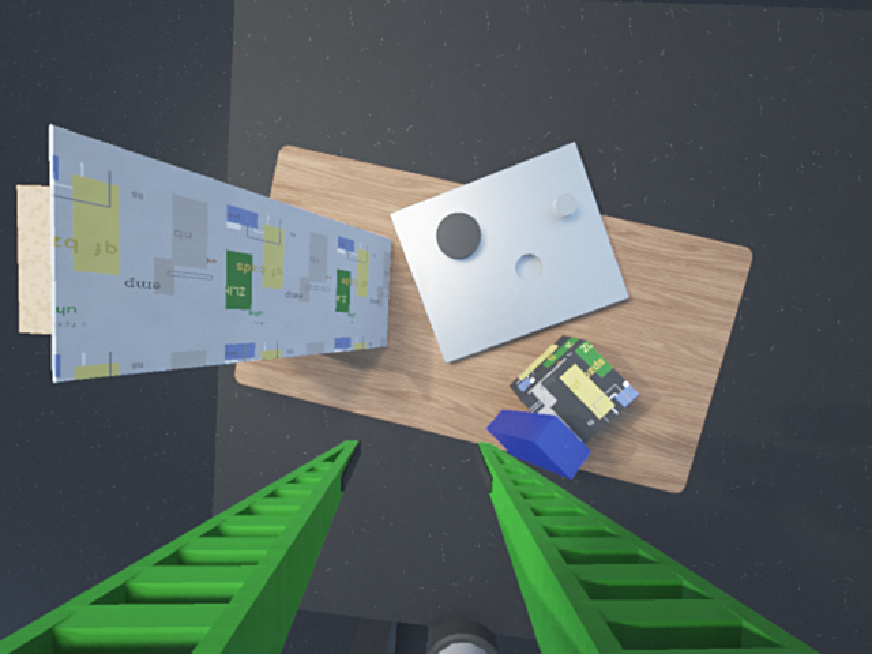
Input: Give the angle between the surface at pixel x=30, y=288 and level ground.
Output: 0 deg.
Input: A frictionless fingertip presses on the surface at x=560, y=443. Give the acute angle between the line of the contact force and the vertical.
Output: 21 deg.
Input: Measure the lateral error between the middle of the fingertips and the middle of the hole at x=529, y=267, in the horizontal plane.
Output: 14 centimetres.
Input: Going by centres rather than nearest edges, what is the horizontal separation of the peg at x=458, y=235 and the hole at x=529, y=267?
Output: 8 centimetres.
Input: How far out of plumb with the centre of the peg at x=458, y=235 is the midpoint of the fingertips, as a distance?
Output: 13 centimetres.
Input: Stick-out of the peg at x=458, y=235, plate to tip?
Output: 1 centimetre.
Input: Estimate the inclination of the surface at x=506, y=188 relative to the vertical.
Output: 90 deg.
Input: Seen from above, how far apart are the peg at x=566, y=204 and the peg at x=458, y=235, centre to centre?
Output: 11 centimetres.
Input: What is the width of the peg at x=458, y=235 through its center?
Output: 5 centimetres.
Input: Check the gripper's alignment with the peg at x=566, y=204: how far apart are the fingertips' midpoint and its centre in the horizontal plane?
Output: 21 centimetres.
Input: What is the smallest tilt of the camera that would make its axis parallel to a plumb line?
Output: 4 deg.
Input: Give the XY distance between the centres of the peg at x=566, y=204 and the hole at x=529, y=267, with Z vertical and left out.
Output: 7 centimetres.
